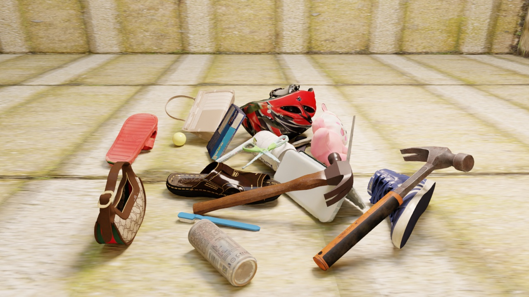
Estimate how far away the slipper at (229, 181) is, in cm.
84.0
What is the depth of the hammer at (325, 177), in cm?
74.6
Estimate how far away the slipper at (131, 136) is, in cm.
107.6
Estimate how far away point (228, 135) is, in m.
1.018
